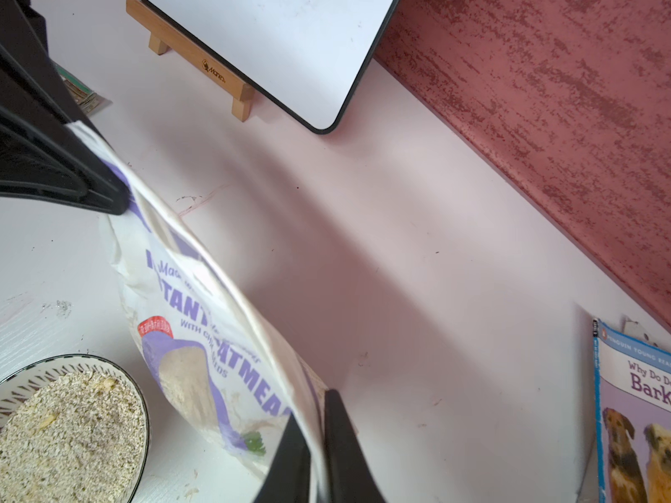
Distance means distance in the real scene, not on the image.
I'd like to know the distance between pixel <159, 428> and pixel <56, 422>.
Approx. 7.4 cm.
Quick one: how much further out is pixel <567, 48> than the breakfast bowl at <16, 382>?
Approx. 18.4 cm.
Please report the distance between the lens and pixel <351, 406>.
Approx. 27.5 cm.
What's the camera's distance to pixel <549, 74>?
Approx. 38.1 cm.
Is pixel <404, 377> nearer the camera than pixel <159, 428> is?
No.
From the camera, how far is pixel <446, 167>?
Approx. 43.3 cm.
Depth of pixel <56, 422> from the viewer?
Approx. 17.1 cm.
